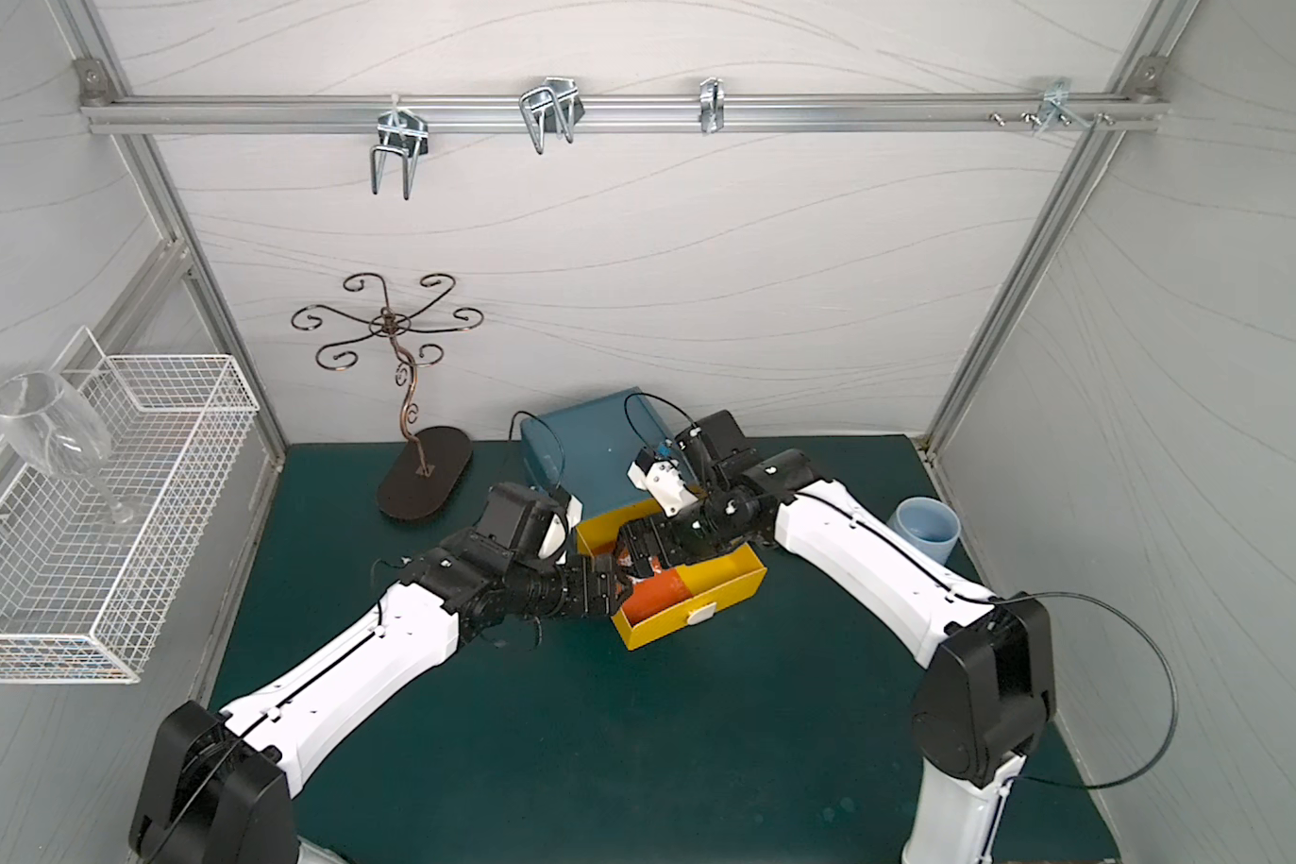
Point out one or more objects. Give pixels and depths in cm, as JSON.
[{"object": "brown metal jewelry stand", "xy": [429, 464], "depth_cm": 117.0}]
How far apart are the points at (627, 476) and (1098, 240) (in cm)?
69.4
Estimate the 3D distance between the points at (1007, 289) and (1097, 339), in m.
0.168
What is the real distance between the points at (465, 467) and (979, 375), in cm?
86.3
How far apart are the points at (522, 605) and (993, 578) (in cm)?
85.3
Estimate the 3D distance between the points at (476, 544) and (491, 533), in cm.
1.9
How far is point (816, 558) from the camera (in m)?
0.606
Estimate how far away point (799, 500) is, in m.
0.609
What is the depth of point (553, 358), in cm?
113.3
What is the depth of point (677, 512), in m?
0.785
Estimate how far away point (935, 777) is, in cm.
54.7
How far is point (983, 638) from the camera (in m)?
0.529
